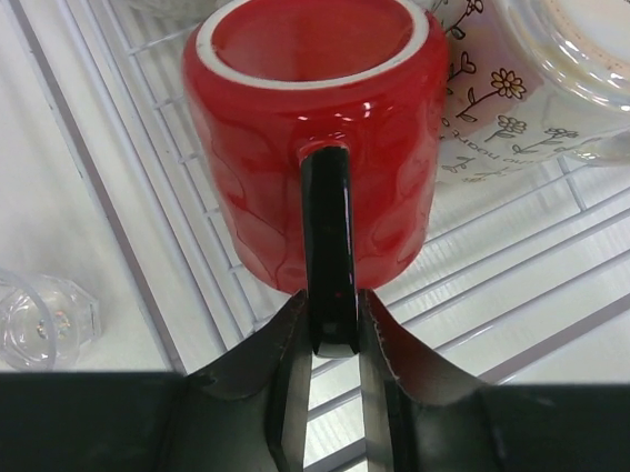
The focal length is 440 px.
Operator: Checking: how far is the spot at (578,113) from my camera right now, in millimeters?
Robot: 120
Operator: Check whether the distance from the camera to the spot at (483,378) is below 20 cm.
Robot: no
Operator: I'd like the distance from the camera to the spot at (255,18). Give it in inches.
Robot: 5.3
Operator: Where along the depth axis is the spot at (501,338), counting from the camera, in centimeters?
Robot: 24.7
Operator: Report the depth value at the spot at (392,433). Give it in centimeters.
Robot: 5.1
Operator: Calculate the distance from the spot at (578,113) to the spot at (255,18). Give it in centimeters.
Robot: 10.0
